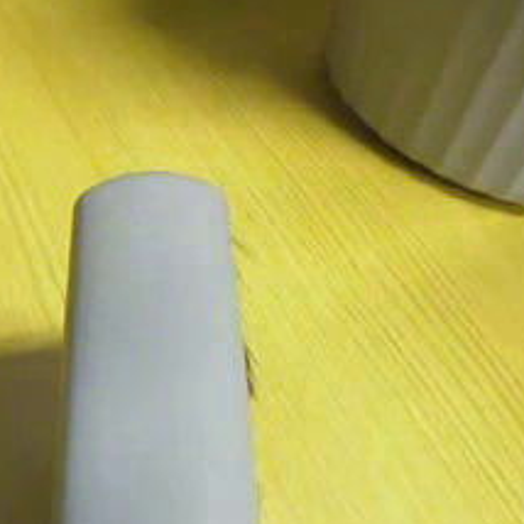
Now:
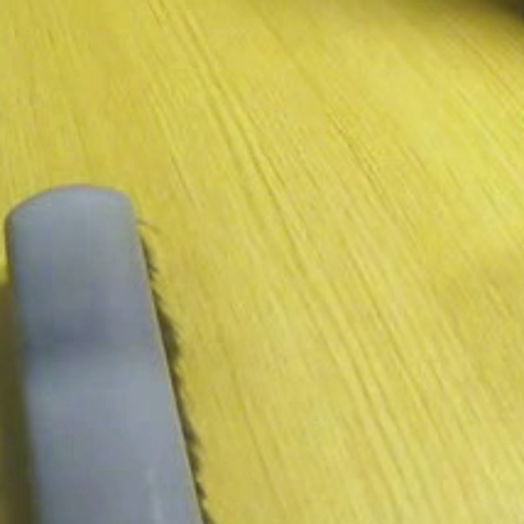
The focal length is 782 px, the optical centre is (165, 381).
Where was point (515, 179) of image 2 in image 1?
[301, 276]
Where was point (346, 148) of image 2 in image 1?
hidden
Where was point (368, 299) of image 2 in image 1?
hidden
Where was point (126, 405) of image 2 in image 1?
moved
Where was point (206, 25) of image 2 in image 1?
[0, 112]
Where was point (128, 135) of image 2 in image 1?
out of view
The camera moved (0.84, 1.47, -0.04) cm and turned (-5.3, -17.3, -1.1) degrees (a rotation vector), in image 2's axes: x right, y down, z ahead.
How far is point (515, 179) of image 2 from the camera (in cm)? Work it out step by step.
Match in image 1: (301, 276)
Lens distortion: too large to triangulate
Estimated depth ≈ 25.6 cm
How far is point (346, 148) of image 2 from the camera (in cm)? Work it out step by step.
Match in image 1: hidden, so can't triangulate
Estimated depth ≈ 27.1 cm
